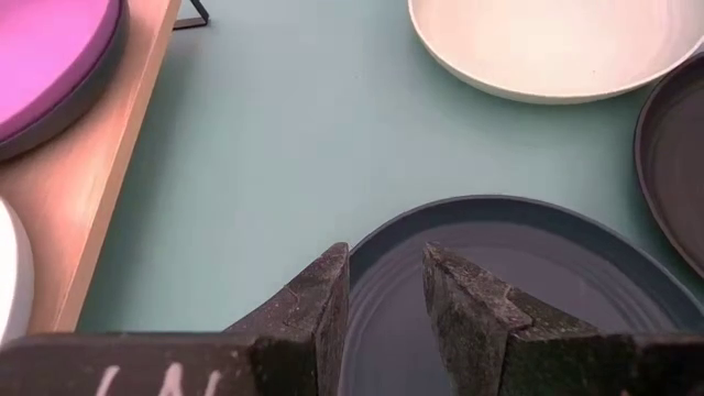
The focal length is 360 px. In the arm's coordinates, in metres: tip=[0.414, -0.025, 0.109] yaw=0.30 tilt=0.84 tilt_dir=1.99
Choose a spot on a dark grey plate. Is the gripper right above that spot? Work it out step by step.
Dark grey plate: at (67, 105)
Where the gripper would land: (398, 318)
Gap right in the image ≈ -0.198 m
Gap up in the image ≈ 0.123 m
Image right, in the arm's axes = (cos(yaw), sin(yaw)) = (cos(0.30), sin(0.30)) = (0.955, 0.296)
Image up, in the arm's axes = (-sin(yaw), cos(yaw)) = (-0.296, 0.955)
Move = gap right · image right + gap up · image up = -0.198 · (0.955, 0.296) + 0.123 · (-0.296, 0.955) = (-0.225, 0.059) m
Target = tip + move = (0.414, -0.025) + (-0.225, 0.059) = (0.189, 0.034) m
Length of the move = √((-0.225)² + 0.059²) = 0.233 m
Lined up (within 0.02 m)? 0.233 ≥ 0.02, so no
